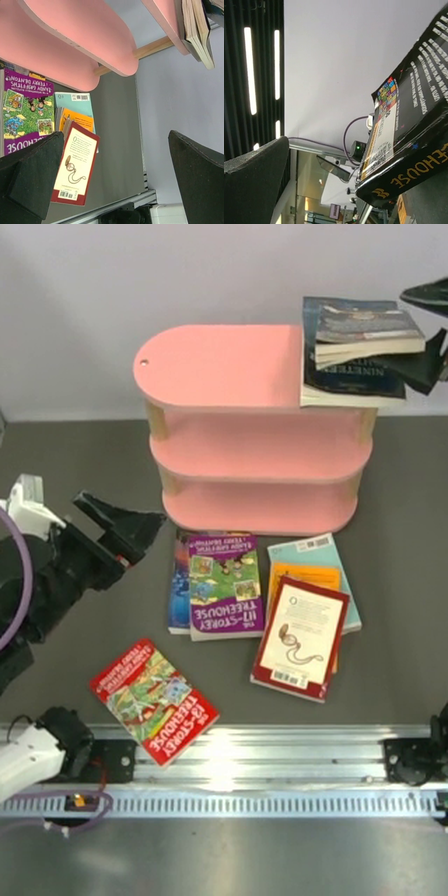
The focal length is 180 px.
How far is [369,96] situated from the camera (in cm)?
93.0

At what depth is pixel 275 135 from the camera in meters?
3.518

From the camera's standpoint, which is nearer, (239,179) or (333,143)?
(239,179)

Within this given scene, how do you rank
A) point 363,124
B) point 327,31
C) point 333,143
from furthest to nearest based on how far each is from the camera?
1. point 333,143
2. point 363,124
3. point 327,31

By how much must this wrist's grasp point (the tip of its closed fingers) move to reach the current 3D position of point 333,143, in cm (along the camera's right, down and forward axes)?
(-2.0, 16.9, 95.7)

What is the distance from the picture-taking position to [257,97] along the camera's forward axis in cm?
274.7

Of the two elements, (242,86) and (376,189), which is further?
(242,86)

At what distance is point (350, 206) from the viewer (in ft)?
12.165

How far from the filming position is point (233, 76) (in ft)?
7.297

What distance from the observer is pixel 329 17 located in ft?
2.621

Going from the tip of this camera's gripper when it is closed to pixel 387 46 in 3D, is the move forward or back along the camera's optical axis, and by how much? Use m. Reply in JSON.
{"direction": "forward", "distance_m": 0.659}

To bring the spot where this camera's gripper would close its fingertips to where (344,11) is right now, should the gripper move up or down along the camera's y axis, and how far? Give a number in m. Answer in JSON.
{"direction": "up", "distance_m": 0.451}

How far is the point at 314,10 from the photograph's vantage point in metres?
0.799

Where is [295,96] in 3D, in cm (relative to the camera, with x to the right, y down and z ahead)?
(-21.4, -8.4, 100.8)

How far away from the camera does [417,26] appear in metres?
0.749

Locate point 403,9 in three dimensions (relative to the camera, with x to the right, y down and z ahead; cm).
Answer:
(27.8, -42.1, 73.4)

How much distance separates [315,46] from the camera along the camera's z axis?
86.8 centimetres

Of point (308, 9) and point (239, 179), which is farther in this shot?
point (308, 9)

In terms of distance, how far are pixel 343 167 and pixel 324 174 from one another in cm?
299.7

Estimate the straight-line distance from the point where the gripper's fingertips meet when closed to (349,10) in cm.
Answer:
77.2

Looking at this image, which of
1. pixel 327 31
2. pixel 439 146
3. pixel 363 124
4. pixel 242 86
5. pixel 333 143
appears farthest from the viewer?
pixel 242 86

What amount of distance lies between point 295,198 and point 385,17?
4330mm

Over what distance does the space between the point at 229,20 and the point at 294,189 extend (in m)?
3.533

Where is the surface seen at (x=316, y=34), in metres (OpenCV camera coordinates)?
(-0.090, -0.355, 0.842)

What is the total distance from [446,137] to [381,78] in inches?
33.16

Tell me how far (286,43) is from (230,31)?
5.029 ft

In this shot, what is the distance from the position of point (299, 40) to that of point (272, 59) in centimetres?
226.4
